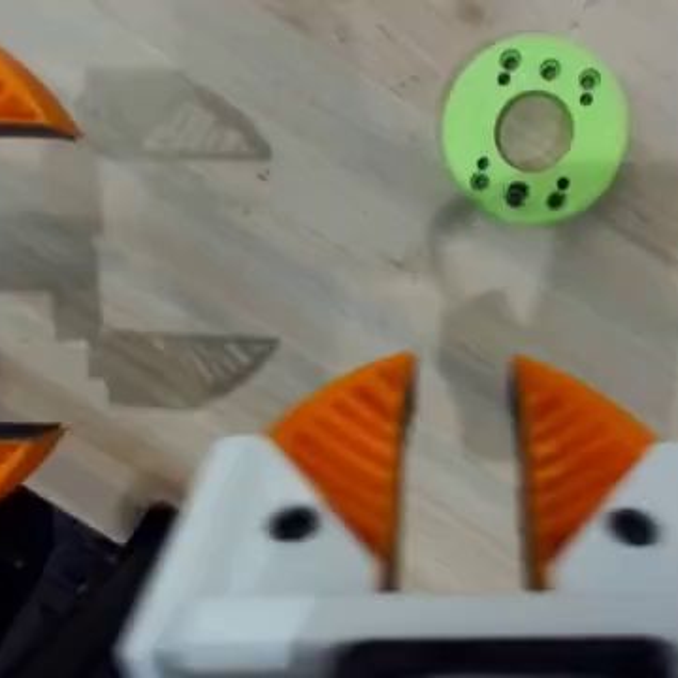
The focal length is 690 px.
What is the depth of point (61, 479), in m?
0.41
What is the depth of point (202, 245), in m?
0.38
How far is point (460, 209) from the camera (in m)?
0.36
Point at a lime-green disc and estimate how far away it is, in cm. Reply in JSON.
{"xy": [533, 64], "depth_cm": 31.9}
